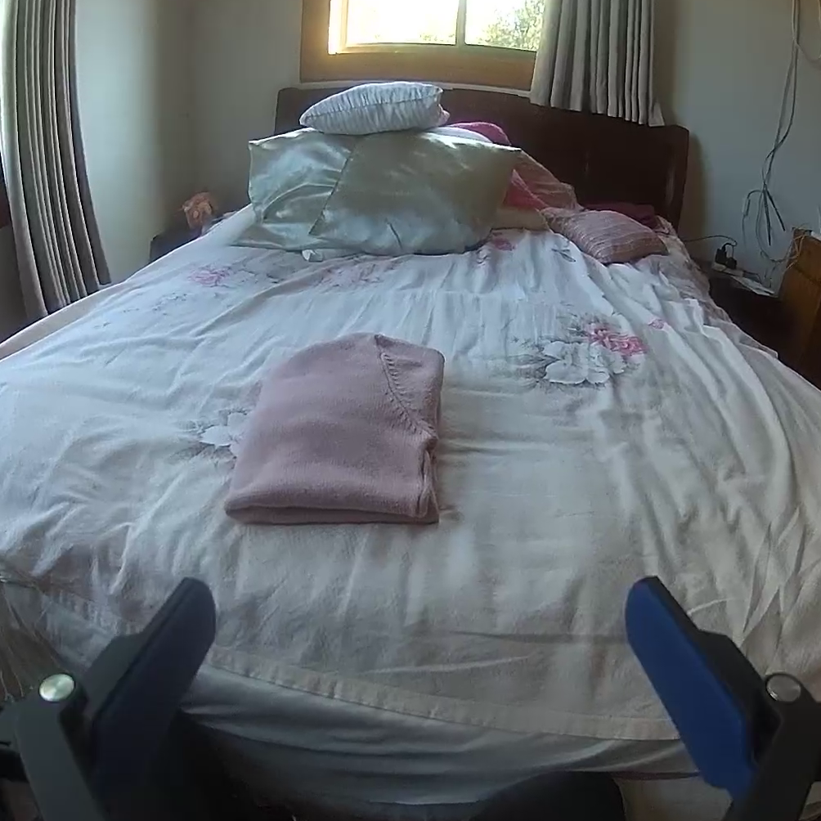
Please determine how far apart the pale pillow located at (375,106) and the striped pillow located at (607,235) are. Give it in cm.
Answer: Roughly 75.7 centimeters.
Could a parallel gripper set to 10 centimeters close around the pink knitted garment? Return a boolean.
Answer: False
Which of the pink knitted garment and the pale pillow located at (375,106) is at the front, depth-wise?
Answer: The pink knitted garment.
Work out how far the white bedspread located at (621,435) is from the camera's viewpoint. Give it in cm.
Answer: Roughly 62.3 centimeters.
